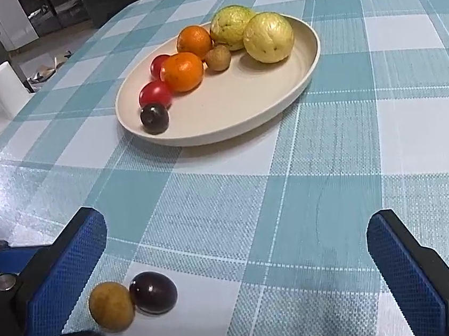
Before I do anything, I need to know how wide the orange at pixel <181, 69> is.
0.041 metres
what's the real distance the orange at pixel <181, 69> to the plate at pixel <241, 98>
0.065 metres
